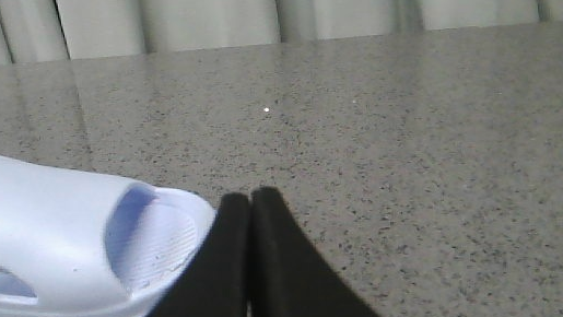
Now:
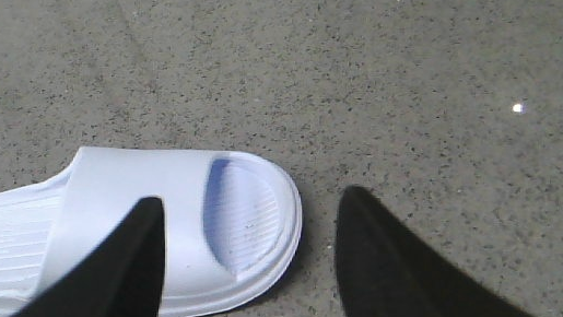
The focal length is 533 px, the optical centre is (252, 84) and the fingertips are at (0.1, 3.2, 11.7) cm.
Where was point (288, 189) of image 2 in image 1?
[210, 217]
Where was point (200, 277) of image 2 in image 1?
[87, 285]
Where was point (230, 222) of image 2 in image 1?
[139, 254]
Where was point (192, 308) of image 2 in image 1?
out of view
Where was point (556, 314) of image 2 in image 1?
out of view
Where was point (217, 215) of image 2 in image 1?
[126, 249]
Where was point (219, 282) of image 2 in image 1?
[108, 297]
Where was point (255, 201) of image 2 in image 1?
[172, 234]
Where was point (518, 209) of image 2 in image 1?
[463, 269]
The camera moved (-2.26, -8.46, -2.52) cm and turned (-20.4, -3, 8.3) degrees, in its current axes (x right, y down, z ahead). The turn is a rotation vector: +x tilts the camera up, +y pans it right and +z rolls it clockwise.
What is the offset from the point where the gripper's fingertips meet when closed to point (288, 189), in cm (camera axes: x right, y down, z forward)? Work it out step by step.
Match in image 1: (210, 217)
Lens distortion: small
With the camera's turn undone = (210, 217) rotated by (20.4, 3, -8.3) degrees = (244, 27)
Parallax in y = 27 - 189 = -162 px
Pixels from centre = 27 - 84 = -57 px
Depth = (focal length * move down - pixels from centre * move ahead) / parallax = (533 * (-8.46) - (-57) * (-2.52)) / (-162) = (-4509.18 - 143.64) / (-162) = -4652.82 / (-162) = 28.7 cm
Right of the camera = (x - centre x) * depth / focal length = (288 - 252) * 28.7 / 533 = 1.9 cm
Down from the camera = (y - centre y) * depth / focal length = (189 - 84) * 28.7 / 533 = 5.7 cm
Offset = (right, down, depth) - fingertips = (1.9, 5.7, 28.7) - (0.1, 3.2, 11.7) = (1.8, 2.5, 17.0) cm
Between the fingers? no
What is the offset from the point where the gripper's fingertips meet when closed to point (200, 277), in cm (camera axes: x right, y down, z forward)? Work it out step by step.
Match in image 1: (87, 285)
Lens distortion: small
With the camera's turn undone = (87, 285) rotated by (20.4, 3, -8.3) degrees = (143, 103)
Parallax in y = 103 - 277 = -174 px
Pixels from centre = 103 - 84 = 19 px
Depth = (focal length * move down - pixels from centre * move ahead) / parallax = (533 * (-8.46) - 19 * (-2.52)) / (-174) = (-4509.18 - (-47.88)) / (-174) = -4461.3 / (-174) = 25.6 cm
Right of the camera = (x - centre x) * depth / focal length = (200 - 252) * 25.6 / 533 = -2.5 cm
Down from the camera = (y - centre y) * depth / focal length = (277 - 84) * 25.6 / 533 = 9.3 cm
Offset = (right, down, depth) - fingertips = (-2.5, 9.3, 25.6) - (0.1, 3.2, 11.7) = (-2.6, 6.1, 13.9) cm
Between the fingers? no
